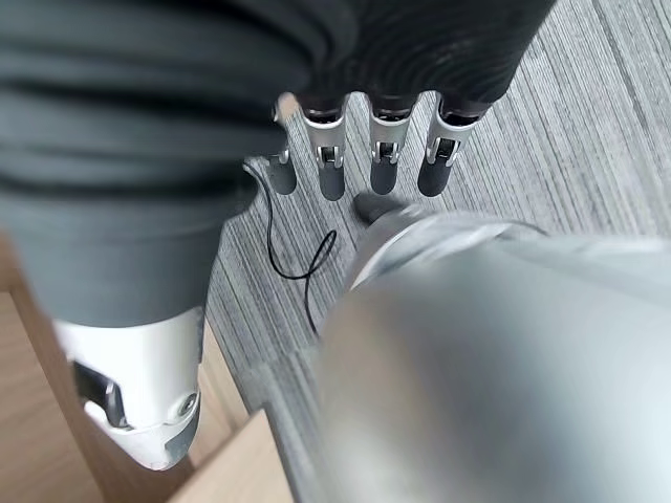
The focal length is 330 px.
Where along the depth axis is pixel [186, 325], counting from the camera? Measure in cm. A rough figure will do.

The depth is 8 centimeters.

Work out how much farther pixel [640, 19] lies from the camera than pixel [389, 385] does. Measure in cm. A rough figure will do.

Pixel [640, 19] sits 34 centimeters further back.

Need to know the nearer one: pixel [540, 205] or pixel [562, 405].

Pixel [562, 405] is closer to the camera.

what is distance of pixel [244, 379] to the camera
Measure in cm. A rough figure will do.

Close to 69 centimeters.

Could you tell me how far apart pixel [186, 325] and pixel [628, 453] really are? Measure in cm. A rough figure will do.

Somewhere around 14 centimeters.

